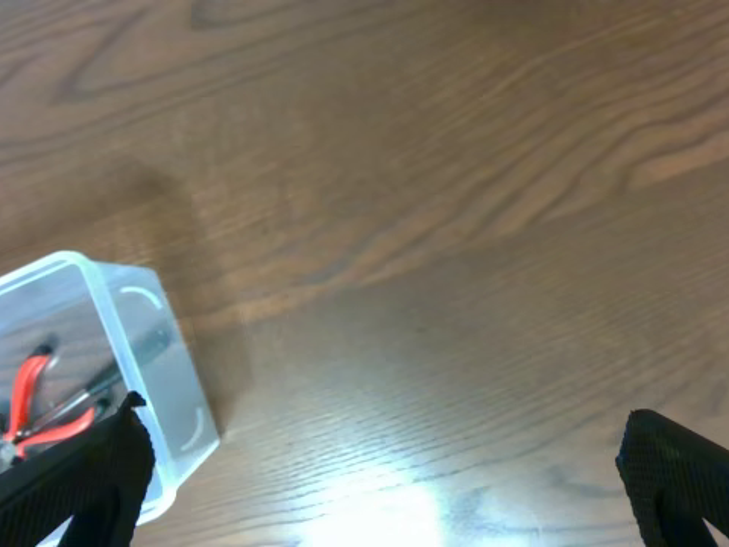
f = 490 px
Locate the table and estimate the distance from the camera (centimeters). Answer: (386,486), 40 centimetres
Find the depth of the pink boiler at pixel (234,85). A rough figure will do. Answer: Pink boiler not visible.
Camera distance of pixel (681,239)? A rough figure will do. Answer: 36 centimetres.
